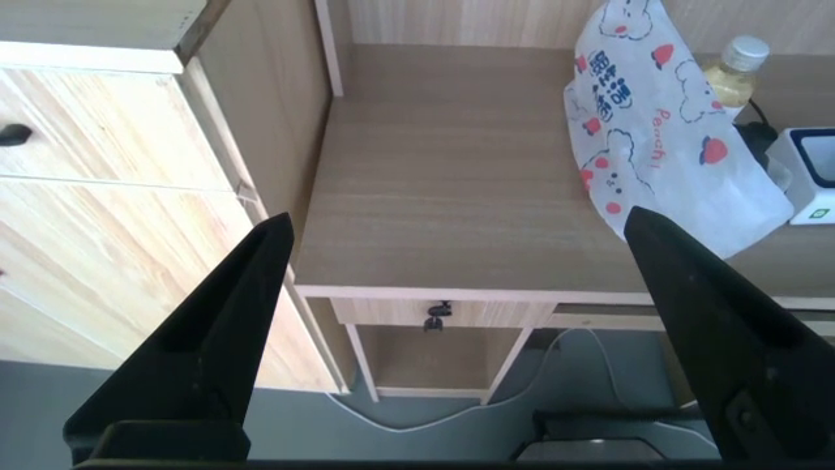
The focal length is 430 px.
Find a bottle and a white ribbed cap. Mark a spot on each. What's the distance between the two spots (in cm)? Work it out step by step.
Bottle: at (728, 73), depth ≈ 46.2 cm
White ribbed cap: at (746, 51), depth ≈ 44.3 cm
Offset in the image plane ≈ 1.6 cm
Depth offset = 46.2 − 44.3 = 1.9 cm
Straight-line distance = √(offset in the image plane² + depth offset²) = √(1.6² + 1.9²) = 2.5 cm
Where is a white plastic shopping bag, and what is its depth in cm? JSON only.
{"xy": [662, 156], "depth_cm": 47.1}
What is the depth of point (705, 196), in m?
0.442
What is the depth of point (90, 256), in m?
0.536
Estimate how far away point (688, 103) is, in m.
0.455
